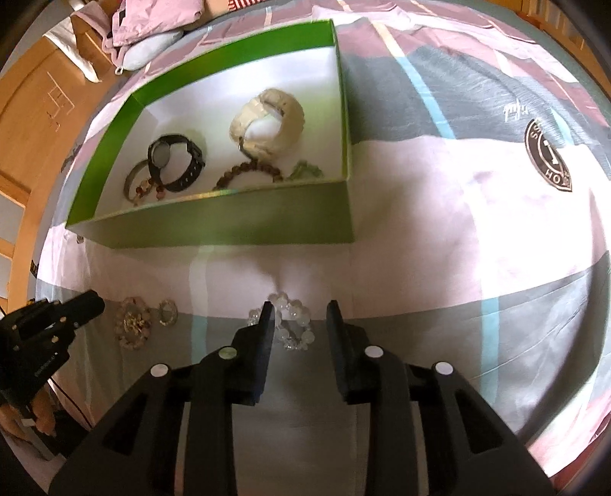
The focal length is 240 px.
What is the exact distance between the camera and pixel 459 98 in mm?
167

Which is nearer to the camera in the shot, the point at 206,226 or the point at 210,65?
the point at 206,226

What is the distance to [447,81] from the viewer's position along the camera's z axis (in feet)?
0.577

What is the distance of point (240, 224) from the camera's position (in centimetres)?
12.9

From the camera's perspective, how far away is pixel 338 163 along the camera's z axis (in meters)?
0.169

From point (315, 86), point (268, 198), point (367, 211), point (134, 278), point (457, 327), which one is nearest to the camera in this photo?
point (268, 198)

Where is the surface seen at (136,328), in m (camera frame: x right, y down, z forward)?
(-0.160, 0.076, 0.171)

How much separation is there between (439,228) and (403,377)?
0.112 meters

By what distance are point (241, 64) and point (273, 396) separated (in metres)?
0.312

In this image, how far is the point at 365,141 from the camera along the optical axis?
173mm

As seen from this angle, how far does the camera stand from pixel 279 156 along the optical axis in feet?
0.588

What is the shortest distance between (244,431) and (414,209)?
0.650 feet

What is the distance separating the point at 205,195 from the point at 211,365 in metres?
0.072

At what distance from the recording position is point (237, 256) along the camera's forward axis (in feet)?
0.548

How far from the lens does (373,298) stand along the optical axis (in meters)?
0.138

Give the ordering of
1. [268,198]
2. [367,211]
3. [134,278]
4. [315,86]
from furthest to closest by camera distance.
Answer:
1. [315,86]
2. [134,278]
3. [367,211]
4. [268,198]

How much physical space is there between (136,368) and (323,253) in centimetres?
20.4

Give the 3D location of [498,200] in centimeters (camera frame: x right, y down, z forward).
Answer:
(14.9, -3.7, 13.4)

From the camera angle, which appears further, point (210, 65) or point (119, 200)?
point (119, 200)

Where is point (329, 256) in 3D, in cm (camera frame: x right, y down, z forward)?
(1.6, 0.5, 15.2)

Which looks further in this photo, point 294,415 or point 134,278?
point 134,278

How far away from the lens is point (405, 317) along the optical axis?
13.0cm

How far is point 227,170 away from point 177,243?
0.257ft
